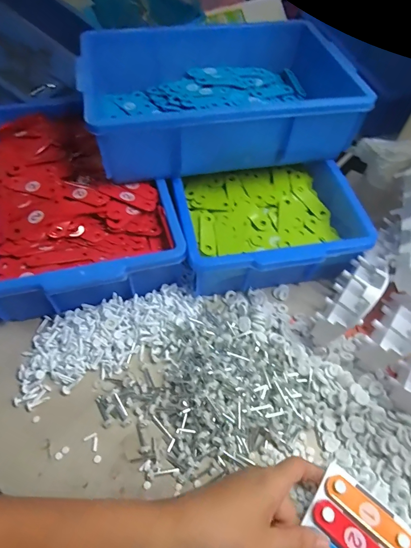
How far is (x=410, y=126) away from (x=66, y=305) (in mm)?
511

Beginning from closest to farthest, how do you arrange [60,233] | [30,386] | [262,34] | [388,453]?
1. [388,453]
2. [30,386]
3. [60,233]
4. [262,34]

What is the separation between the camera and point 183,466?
36.9cm

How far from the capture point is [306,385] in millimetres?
407

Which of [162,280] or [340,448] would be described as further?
[162,280]

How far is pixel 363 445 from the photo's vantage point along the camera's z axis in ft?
1.236

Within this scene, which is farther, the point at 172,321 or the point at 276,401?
the point at 172,321

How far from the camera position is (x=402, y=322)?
39.2cm

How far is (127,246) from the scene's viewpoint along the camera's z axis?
1.469 ft

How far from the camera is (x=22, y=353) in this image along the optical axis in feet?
1.417

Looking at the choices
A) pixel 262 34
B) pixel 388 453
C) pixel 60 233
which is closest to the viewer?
pixel 388 453

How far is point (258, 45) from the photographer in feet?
1.929

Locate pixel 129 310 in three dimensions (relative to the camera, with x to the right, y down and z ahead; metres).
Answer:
(-0.100, 0.048, 0.455)

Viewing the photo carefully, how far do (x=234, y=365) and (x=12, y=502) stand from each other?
9.34 inches

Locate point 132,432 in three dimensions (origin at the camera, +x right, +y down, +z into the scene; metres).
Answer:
(-0.082, 0.177, 0.386)

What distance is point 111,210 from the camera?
454 mm

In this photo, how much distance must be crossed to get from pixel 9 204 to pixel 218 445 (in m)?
0.397

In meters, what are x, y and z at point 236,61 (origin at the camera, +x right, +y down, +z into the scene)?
(0.053, -0.372, 0.606)

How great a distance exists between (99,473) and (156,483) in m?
0.061

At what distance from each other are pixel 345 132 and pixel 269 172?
0.409 ft

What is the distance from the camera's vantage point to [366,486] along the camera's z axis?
0.354 m

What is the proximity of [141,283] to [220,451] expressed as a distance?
21.7 centimetres

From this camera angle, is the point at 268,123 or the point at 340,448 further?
the point at 268,123
